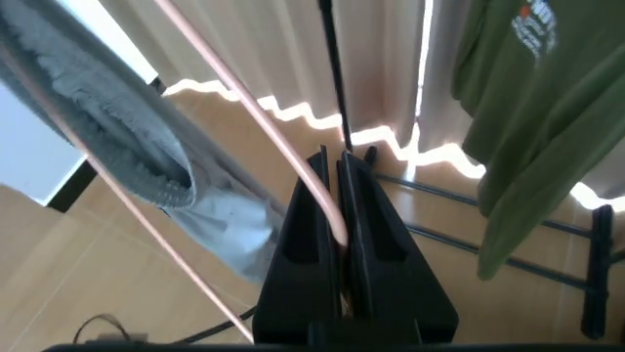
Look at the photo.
The z-distance from the camera to point (220, 121) is 1.59 metres.
Along the camera's viewing axis, point (254, 292) is 1.10 metres out.
Looking through the camera, point (457, 243) is about 1.00 metres away.
The estimated depth of point (52, 273) from the camera is 1.34 metres.
